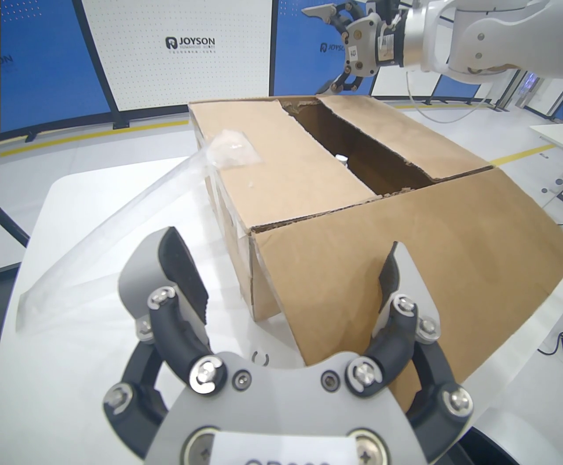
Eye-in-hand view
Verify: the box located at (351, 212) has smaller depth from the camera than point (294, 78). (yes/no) Yes
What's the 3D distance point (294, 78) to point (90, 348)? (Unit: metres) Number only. 2.76
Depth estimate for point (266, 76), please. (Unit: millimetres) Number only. 2123
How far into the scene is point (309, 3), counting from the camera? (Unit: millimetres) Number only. 1814
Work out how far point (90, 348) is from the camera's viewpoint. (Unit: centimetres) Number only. 21
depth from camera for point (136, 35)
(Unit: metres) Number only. 1.48
